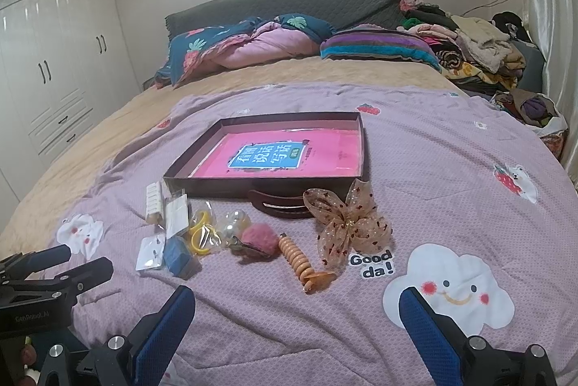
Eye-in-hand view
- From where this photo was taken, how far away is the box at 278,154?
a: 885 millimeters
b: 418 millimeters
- b
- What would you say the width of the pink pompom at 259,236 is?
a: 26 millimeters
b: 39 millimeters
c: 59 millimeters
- b
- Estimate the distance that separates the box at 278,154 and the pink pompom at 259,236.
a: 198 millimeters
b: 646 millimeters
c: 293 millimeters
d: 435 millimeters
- a
